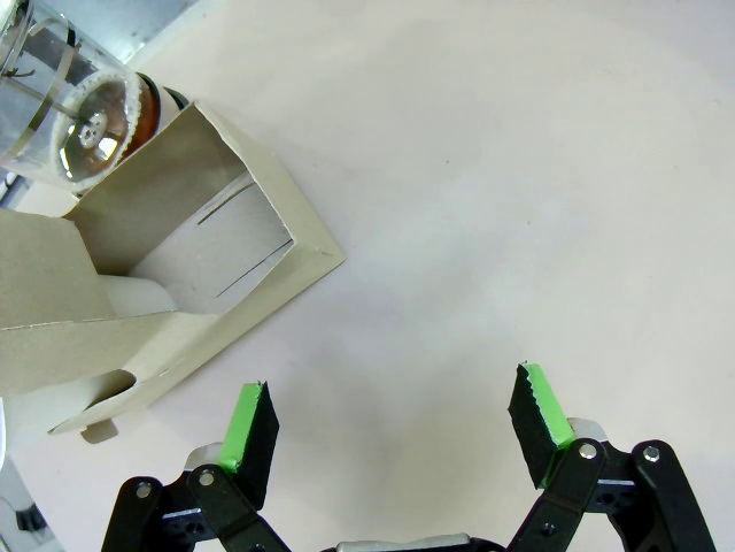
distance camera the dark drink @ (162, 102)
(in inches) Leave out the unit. 7.9
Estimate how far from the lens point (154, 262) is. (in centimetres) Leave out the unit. 25.9
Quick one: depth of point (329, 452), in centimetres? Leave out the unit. 23.7
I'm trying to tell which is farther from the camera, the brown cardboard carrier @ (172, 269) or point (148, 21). point (148, 21)
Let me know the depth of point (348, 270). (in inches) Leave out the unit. 9.5
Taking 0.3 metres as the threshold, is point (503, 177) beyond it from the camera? nope
